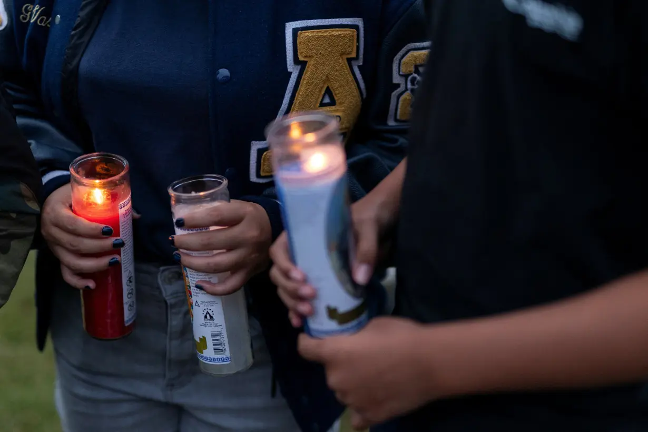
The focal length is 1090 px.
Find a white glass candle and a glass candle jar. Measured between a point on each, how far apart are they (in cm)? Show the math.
White glass candle: pixel (318, 217), depth ≈ 90.7 cm
Glass candle jar: pixel (205, 307), depth ≈ 115.5 cm
Gap in the image plane ≈ 15.4 cm
Depth gap = 115.5 - 90.7 = 24.8 cm
Straight-line distance = √(gap in the image plane² + depth gap²) = √(15.4² + 24.8²) = 29.2 cm
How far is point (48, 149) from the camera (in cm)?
128.1
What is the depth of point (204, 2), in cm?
118.8
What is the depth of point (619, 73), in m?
0.818
